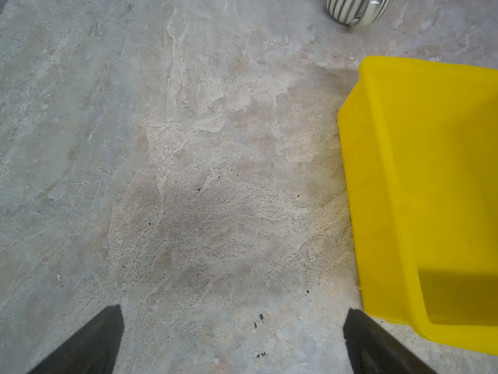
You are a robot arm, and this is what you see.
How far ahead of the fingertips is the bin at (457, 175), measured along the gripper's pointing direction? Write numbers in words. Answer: seven inches
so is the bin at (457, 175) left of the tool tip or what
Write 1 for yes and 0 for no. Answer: 0
